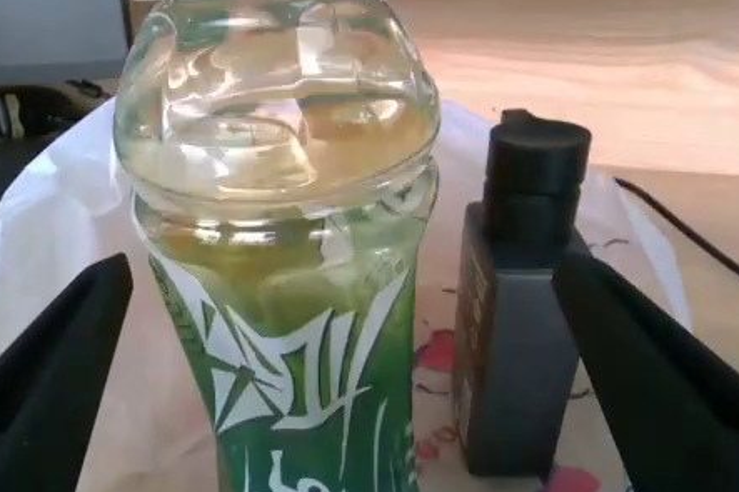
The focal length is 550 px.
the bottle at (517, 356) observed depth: 0.183 metres
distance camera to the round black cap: 0.164 metres
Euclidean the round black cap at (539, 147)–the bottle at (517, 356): 0.068 metres
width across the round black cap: 0.029 metres
